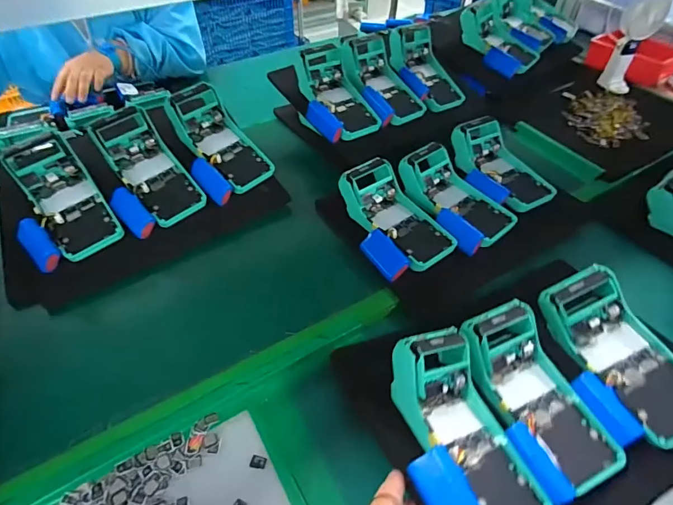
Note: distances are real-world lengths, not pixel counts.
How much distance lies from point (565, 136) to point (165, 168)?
696mm

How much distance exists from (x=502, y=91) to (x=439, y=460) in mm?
741

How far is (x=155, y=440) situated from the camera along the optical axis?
39.6 cm

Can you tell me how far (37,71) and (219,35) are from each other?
1.58 metres

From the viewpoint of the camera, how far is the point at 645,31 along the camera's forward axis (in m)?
0.78

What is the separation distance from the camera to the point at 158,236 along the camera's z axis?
0.54m

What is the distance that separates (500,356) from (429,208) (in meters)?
0.23

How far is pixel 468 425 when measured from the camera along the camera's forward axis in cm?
38.7

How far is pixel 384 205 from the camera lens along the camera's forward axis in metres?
0.59

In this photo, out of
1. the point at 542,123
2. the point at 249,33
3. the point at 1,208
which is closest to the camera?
the point at 1,208

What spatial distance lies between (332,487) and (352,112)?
1.767 ft

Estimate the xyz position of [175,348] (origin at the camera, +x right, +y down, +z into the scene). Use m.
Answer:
(-0.211, 0.126, 0.530)

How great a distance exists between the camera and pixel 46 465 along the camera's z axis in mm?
378

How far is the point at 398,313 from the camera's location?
1.620 ft

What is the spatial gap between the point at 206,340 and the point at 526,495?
0.41m

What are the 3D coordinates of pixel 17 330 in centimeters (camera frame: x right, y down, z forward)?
(-43.0, 10.5, 54.5)

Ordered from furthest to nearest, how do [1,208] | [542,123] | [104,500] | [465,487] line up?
[542,123]
[1,208]
[104,500]
[465,487]

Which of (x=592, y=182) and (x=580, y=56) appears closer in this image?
(x=592, y=182)

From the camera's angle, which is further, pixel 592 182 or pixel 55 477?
pixel 592 182

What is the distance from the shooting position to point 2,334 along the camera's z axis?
519mm

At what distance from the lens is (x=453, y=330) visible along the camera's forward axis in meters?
0.40

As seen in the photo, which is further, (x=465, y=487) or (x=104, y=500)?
(x=104, y=500)

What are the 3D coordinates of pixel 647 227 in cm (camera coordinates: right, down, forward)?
(46.2, -3.8, 60.0)
